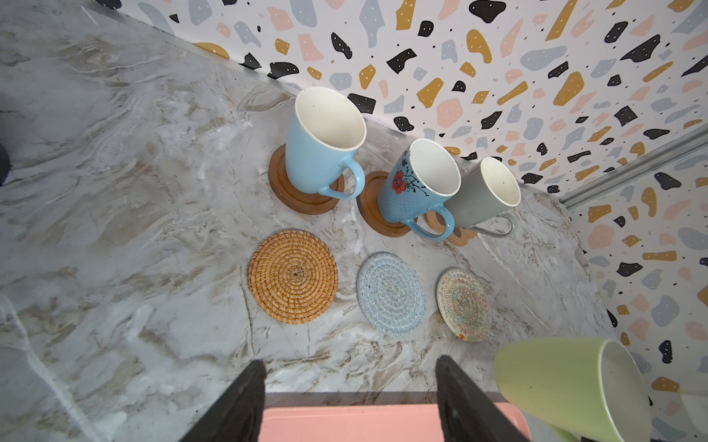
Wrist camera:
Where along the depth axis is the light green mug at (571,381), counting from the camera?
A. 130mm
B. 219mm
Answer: B
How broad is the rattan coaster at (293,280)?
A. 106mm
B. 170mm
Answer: A
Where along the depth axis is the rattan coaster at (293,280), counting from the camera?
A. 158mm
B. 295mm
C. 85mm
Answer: B
